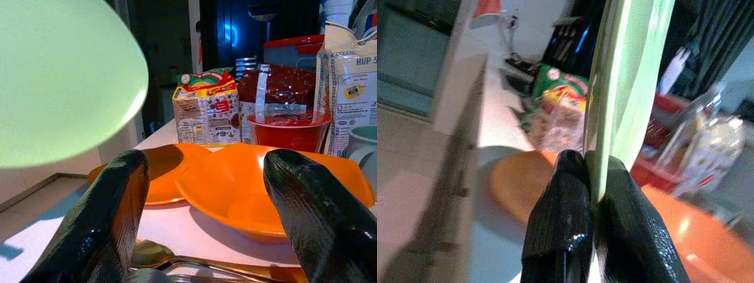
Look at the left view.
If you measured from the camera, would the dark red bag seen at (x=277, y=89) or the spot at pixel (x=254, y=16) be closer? The dark red bag seen at (x=277, y=89) is closer.
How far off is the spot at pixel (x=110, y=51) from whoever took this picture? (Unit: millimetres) Around 305 mm.
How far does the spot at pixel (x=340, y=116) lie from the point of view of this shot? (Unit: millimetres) 364 mm or so.
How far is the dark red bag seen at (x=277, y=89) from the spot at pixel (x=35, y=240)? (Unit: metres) Close to 0.451 m.
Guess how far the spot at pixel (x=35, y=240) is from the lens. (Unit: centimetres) It's roughly 26.8 cm from the lens.
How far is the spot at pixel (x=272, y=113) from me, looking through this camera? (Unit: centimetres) Estimated at 45.7 cm.
